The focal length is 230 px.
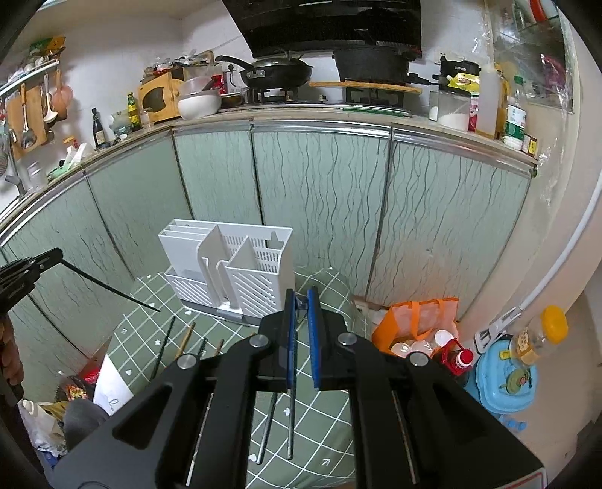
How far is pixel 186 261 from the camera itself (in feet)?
1.280

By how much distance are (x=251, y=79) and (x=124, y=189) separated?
0.685 m

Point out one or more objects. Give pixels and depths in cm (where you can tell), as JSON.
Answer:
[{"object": "red-capped bottle", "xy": [460, 359], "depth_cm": 43.2}, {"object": "metal chopstick", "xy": [291, 409], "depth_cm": 29.1}, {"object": "orange bag", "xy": [417, 323], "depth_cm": 60.7}, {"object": "blue toy", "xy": [508, 380]}, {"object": "white paper", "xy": [113, 388]}]

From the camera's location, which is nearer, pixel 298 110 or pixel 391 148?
pixel 391 148

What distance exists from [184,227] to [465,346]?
0.923 metres

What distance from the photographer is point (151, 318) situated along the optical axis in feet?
1.419

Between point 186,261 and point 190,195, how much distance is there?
0.769 m

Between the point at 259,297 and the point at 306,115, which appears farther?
the point at 306,115

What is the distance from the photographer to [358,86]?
637 mm

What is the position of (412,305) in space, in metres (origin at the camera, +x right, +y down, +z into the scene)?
(0.344, 0.195, 0.624)

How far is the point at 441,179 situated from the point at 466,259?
28.8cm

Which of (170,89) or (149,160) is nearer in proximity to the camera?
(149,160)

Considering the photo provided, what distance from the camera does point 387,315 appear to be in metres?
0.653

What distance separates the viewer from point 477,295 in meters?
0.648

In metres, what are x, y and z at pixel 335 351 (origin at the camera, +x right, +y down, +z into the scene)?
(0.014, 0.041, 0.078)

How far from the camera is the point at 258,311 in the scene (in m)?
0.389

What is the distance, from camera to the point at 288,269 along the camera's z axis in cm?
36.8

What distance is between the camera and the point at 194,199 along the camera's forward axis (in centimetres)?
104.4
